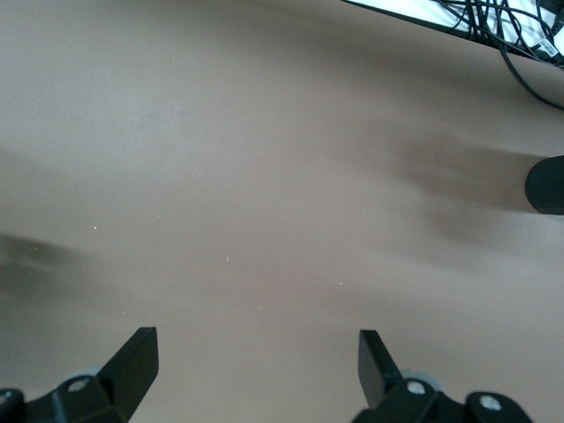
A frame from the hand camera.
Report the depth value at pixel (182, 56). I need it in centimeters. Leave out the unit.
54.6
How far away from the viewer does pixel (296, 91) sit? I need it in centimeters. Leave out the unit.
55.1
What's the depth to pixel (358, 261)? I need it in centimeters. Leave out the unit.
56.5
